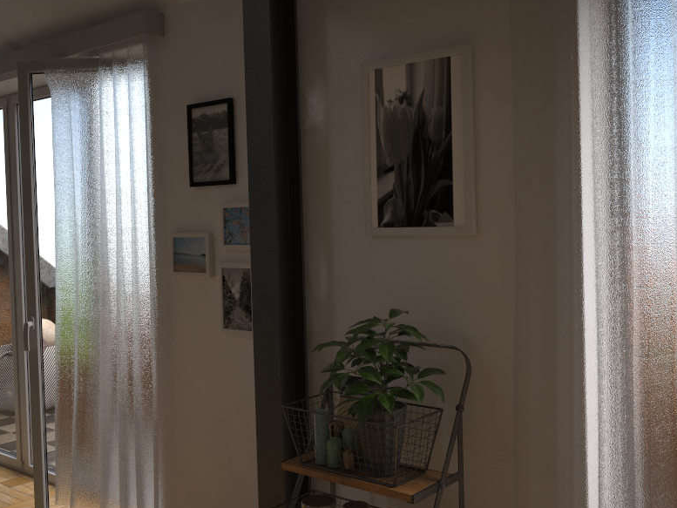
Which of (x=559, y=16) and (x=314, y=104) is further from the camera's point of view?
(x=314, y=104)

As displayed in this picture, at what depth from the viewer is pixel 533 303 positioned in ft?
7.13

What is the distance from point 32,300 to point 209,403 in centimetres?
109

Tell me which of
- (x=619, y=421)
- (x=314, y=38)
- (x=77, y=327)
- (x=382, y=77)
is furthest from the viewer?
(x=77, y=327)

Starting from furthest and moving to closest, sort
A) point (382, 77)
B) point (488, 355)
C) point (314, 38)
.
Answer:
point (314, 38) > point (382, 77) > point (488, 355)

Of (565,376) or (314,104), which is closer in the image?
(565,376)

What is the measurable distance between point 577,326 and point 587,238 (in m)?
0.24

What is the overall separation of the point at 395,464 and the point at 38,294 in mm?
2218

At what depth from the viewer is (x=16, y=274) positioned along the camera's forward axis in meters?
4.61

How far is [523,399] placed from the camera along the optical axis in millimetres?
2194

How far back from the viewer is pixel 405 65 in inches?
96.3

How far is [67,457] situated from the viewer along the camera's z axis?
3642 mm

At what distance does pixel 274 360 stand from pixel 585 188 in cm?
120

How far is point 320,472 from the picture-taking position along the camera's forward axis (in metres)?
2.31

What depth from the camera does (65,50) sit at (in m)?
3.58

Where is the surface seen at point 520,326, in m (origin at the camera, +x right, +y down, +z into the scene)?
(0.52, 0.21, 2.19)

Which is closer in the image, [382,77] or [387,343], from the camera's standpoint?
[387,343]

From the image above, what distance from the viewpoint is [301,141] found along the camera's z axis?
2776 mm

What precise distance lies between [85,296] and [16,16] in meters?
1.42

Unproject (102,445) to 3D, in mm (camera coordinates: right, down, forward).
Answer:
(-1059, 860, 3506)

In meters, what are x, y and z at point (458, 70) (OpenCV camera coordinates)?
(0.36, -0.56, 2.32)

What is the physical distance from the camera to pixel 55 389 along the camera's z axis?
3648 mm

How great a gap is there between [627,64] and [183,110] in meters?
1.84
